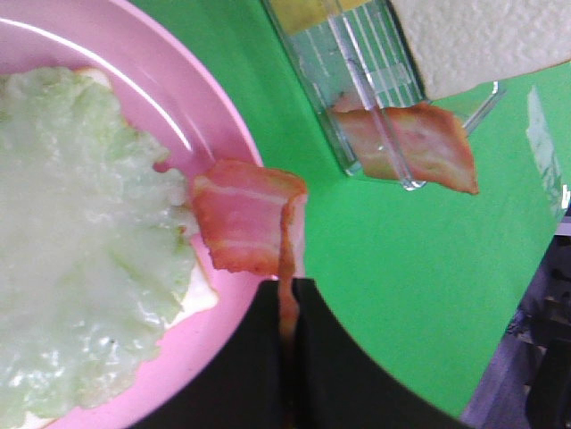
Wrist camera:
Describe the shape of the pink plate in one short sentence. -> The pink plate is round.
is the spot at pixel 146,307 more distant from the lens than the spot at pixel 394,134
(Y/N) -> N
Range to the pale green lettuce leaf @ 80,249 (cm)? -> Seen from the camera, the pale green lettuce leaf @ 80,249 lies at a depth of 15.1 centimetres.
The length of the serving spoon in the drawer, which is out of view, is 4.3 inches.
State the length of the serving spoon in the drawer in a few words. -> 4.3 inches
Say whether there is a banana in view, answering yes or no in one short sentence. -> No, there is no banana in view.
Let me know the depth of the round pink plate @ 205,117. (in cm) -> The round pink plate @ 205,117 appears at a camera distance of 18.9 centimetres.
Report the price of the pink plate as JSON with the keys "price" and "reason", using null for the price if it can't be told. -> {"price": null, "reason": "The price can't be told from the photo."}
